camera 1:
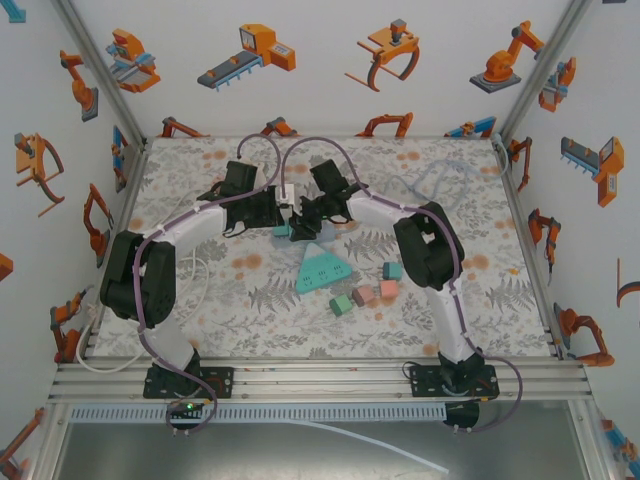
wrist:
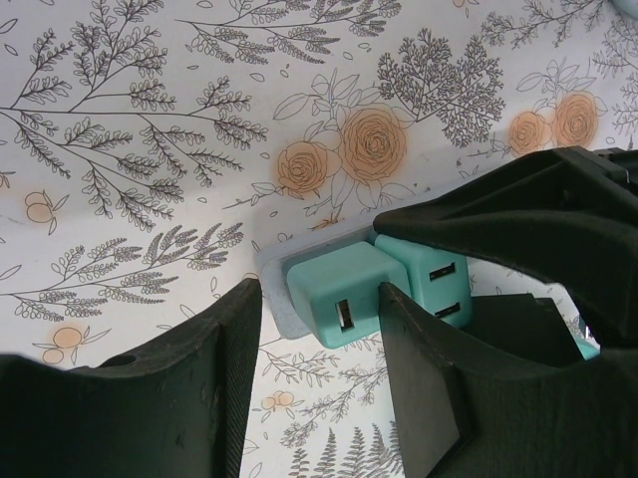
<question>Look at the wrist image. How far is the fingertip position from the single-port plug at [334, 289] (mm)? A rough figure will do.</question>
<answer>9 mm</answer>
